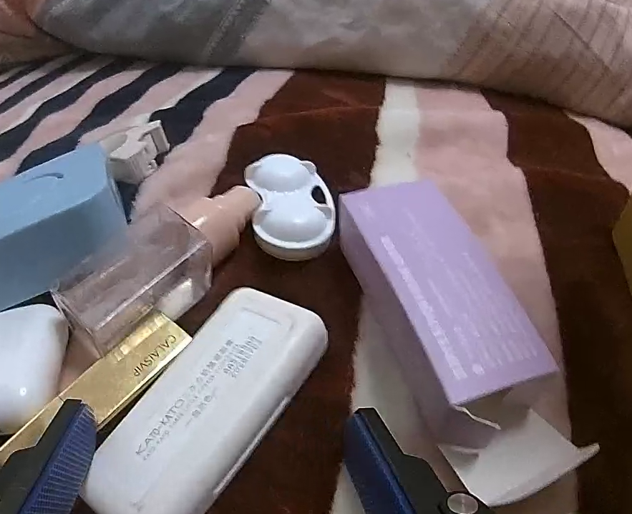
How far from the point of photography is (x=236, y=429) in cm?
10.5

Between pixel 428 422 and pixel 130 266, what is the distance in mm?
105

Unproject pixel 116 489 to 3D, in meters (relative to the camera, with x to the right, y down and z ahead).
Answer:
(-0.047, 0.058, 0.090)

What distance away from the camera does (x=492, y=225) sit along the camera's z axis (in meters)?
0.181

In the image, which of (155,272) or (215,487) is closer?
(215,487)

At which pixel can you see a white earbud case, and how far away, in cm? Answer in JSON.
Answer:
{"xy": [9, 366], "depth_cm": 11.3}

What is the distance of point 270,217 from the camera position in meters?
0.166

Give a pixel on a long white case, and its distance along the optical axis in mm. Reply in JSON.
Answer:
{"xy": [210, 420], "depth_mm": 105}

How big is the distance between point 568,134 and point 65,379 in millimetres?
321

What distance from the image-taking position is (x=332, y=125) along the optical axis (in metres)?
0.233

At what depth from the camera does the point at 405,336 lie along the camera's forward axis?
0.121 m

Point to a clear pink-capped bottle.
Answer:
(145,277)

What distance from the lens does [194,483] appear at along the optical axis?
94mm

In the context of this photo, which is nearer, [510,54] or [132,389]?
[132,389]

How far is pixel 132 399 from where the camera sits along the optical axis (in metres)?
0.115

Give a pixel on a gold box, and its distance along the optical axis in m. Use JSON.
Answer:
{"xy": [102, 384], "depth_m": 0.116}

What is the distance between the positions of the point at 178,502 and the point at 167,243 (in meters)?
0.085

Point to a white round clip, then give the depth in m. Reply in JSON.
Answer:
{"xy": [292, 216], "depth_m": 0.165}

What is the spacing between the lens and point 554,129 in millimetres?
263

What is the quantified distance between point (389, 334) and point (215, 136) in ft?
0.491

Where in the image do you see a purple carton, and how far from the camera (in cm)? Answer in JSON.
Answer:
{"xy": [446, 291], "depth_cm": 12.1}

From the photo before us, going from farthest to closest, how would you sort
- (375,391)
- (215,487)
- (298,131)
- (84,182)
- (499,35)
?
(499,35) > (298,131) > (84,182) > (375,391) > (215,487)

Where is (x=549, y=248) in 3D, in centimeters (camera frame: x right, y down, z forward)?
(10.2, -0.6, 17.2)
